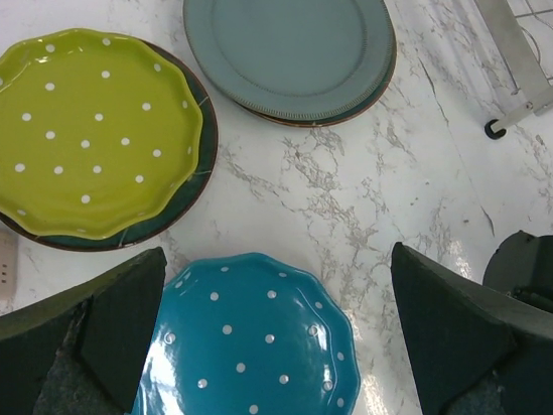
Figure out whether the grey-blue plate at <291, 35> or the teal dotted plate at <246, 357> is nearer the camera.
The teal dotted plate.
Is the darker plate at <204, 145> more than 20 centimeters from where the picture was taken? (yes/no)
Yes
